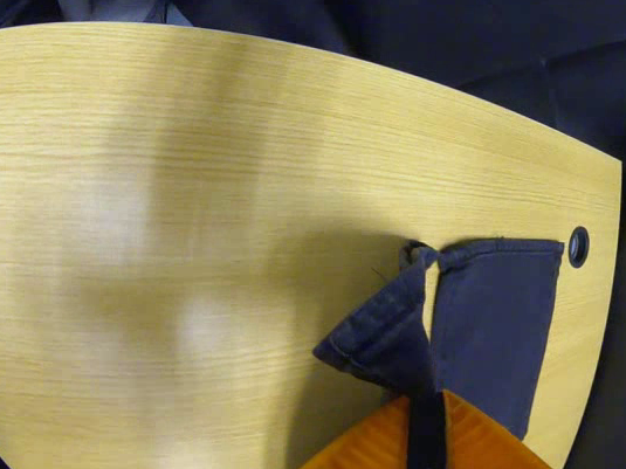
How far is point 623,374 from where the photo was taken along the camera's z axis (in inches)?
15.18

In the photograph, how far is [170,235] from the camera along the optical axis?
0.205m

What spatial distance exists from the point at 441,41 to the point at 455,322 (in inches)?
22.88

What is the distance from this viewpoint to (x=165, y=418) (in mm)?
208

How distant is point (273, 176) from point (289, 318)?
4.00 inches

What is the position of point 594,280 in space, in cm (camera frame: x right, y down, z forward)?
(37.6, 7.1, 39.7)

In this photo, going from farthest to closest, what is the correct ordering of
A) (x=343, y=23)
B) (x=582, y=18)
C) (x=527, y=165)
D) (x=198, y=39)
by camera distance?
(x=343, y=23) > (x=582, y=18) > (x=527, y=165) > (x=198, y=39)

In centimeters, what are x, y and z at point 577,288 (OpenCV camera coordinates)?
(32.6, 7.8, 37.8)

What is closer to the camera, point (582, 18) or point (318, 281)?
point (318, 281)

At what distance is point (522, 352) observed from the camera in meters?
0.328

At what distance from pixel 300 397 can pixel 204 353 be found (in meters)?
0.079

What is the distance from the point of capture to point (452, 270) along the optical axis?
10.83 inches

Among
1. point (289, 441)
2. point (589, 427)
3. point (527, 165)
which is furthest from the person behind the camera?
point (589, 427)

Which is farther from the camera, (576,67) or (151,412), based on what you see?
(576,67)

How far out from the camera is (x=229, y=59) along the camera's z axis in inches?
8.08

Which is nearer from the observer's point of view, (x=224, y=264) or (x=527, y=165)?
(x=224, y=264)

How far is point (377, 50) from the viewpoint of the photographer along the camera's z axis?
68.0 centimetres

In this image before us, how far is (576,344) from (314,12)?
0.832 metres

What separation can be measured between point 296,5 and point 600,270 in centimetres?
79.5

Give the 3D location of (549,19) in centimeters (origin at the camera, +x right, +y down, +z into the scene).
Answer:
(33.3, -40.2, 41.2)

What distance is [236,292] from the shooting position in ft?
0.734

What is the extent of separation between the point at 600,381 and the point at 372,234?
1.678ft

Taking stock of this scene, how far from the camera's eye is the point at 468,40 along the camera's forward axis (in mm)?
544
